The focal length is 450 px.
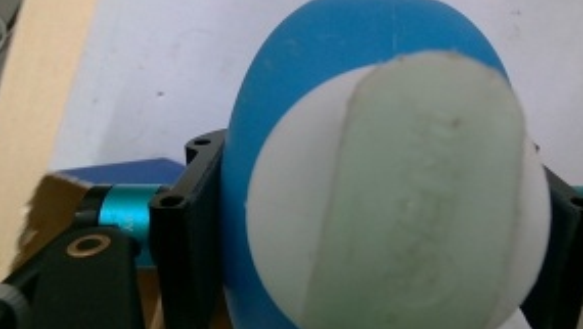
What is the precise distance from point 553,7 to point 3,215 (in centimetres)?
58.6

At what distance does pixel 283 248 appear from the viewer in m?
0.064

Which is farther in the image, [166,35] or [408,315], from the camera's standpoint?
[166,35]

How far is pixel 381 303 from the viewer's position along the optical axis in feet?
0.204

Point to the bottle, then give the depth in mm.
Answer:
(375, 213), 60 mm

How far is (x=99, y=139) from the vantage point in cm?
45.6

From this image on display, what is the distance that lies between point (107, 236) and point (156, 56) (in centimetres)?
39.2

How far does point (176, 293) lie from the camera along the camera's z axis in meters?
0.082

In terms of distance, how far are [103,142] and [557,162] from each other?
43.3 cm

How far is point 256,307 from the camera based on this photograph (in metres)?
0.086

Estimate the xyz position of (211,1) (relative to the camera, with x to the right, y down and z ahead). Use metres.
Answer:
(-0.075, -0.156, 0.423)

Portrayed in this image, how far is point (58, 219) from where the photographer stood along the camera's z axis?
317mm

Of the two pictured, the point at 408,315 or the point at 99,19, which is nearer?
the point at 408,315

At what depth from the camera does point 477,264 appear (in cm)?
6.0

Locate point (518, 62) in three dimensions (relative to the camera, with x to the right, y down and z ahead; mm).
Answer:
(203, -92, 382)

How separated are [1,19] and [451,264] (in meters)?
1.452

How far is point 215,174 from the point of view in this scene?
0.091 metres
